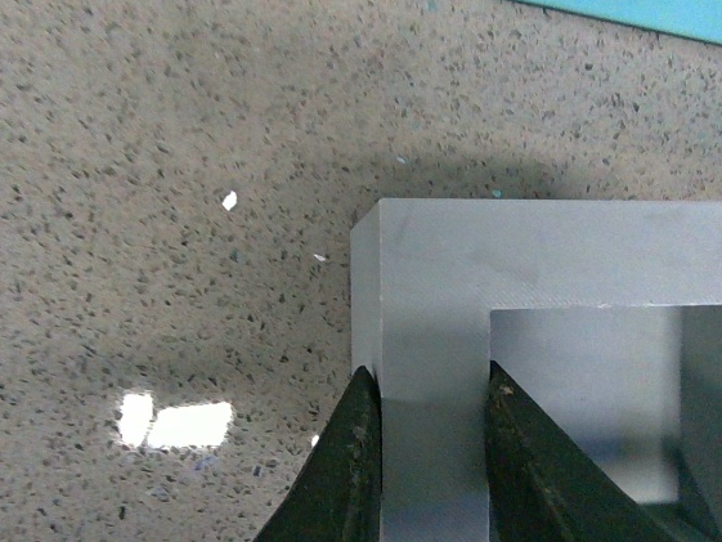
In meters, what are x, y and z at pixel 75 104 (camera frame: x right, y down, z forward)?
(-0.088, -0.051, 0.160)

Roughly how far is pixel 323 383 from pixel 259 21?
121 mm

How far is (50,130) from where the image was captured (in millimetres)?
159

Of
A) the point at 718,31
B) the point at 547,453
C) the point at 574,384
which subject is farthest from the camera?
the point at 718,31

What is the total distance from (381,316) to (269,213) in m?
0.089

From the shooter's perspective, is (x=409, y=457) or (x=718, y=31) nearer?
(x=409, y=457)

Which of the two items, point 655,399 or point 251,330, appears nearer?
point 655,399

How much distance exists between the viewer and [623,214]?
0.095m

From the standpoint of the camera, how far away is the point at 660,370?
11.1 cm

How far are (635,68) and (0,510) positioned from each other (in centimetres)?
26.2

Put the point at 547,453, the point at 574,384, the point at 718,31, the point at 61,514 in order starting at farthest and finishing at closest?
the point at 718,31
the point at 61,514
the point at 574,384
the point at 547,453

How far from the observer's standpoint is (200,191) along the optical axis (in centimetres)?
16.5

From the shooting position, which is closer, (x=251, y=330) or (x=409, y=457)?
(x=409, y=457)

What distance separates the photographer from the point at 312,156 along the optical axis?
172mm

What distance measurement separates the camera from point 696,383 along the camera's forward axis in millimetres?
106

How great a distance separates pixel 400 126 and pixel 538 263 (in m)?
0.099

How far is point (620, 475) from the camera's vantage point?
0.110m

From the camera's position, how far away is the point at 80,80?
16.1 centimetres

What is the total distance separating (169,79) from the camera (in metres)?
0.166

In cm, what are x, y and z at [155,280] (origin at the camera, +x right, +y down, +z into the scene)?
(-6.4, 0.3, 16.2)

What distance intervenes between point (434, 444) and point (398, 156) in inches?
4.41

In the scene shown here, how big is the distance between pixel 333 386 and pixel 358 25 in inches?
4.82

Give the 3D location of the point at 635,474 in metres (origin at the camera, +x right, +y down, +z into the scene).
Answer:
(0.061, 0.045, 0.110)
